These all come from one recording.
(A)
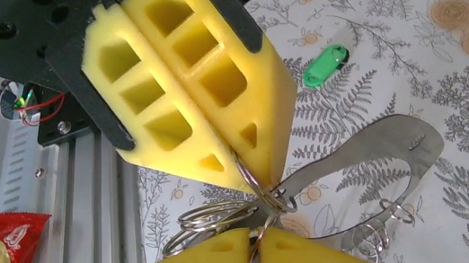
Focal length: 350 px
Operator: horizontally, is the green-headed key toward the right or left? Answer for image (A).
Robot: Right.
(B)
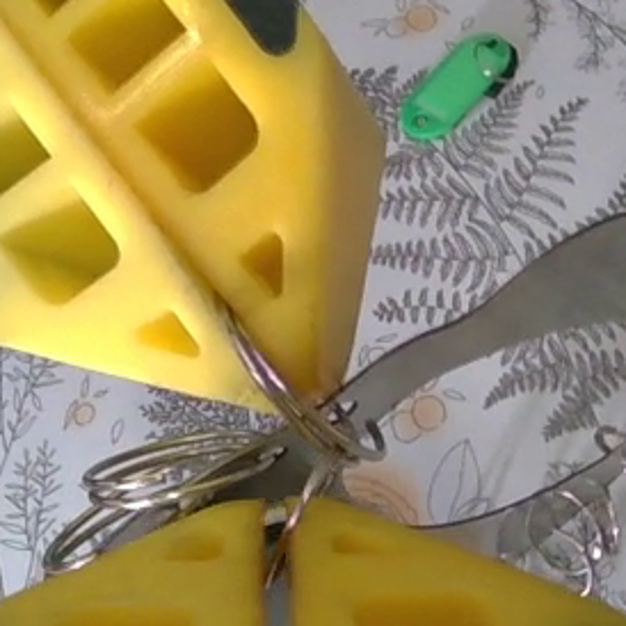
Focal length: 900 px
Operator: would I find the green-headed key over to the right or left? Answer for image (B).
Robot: Right.
